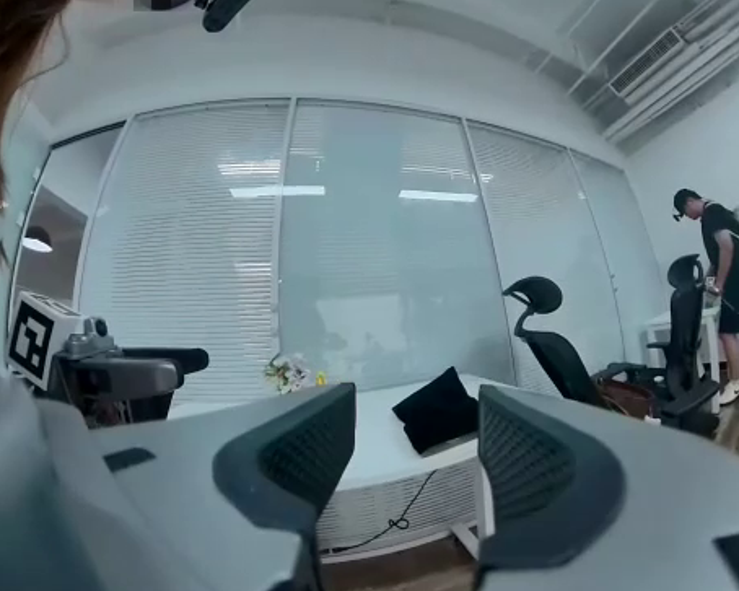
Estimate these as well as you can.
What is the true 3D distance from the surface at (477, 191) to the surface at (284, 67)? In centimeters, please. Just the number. 149.3
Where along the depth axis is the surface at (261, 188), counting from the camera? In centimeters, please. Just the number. 107.2
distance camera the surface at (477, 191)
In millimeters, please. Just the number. 1228
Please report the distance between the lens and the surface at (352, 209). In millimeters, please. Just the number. 1119
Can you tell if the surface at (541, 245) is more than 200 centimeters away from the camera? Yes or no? no
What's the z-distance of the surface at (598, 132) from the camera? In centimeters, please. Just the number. 156.2
